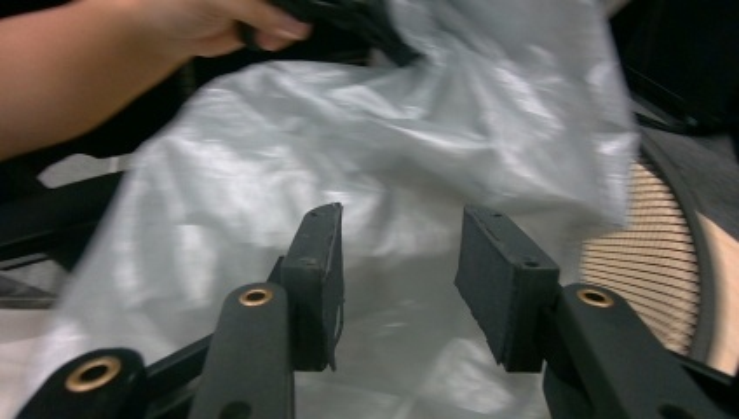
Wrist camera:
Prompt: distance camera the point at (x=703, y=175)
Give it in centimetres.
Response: 139

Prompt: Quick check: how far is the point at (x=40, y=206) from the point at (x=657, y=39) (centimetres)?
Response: 190

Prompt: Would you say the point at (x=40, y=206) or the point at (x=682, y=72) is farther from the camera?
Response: point at (x=682, y=72)

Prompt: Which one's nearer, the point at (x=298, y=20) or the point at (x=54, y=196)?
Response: point at (x=298, y=20)

